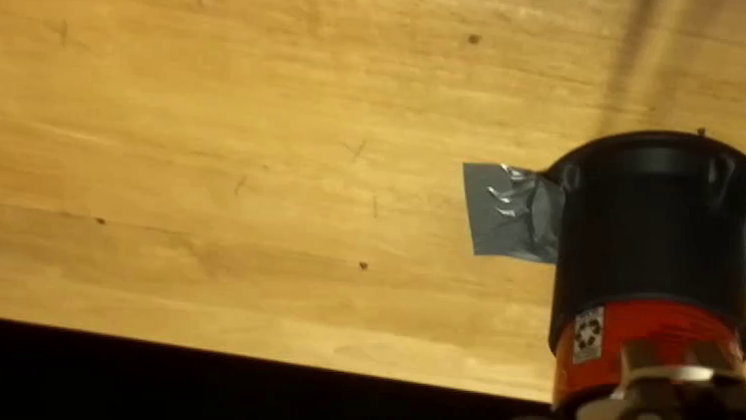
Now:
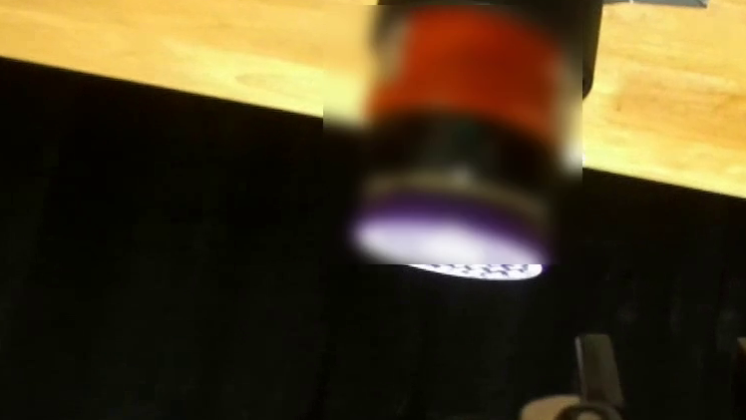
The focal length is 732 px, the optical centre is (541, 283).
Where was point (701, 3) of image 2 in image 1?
out of view
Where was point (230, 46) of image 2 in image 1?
[343, 323]
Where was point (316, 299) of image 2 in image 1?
out of view
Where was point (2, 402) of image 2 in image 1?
out of view
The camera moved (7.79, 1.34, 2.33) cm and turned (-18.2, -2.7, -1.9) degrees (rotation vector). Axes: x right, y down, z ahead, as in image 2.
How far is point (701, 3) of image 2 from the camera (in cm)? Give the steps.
Same point in image 1: out of view, so can't triangulate
Depth: about 31.7 cm
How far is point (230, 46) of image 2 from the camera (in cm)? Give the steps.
Same point in image 1: (343, 323)
Lens distortion: small
Corrected for the turn = (343, 323) rotated by (18.2, 2.7, 1.9) degrees = (376, 80)
Shift in x = 376 - 230 = 146 px
Pixels from centre = 376 - 541 = -165 px
Depth = (focal length * move right - pixels from centre * move ahead) / shift = (732 * 7.79 - (-165) * 2.33) / 146 = (5702.28 - (-384.45)) / 146 = 6086.73 / 146 = 41.7 cm
